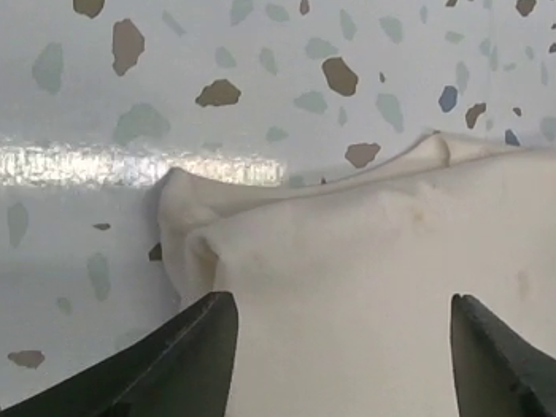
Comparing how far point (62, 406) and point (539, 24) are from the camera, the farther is point (539, 24).
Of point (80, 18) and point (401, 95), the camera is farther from point (401, 95).
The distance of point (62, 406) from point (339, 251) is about 18 cm.
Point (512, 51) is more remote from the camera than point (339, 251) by 8 cm.
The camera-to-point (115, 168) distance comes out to 24 cm.
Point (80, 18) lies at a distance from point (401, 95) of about 15 cm.
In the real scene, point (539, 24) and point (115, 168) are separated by 27 cm, point to point.
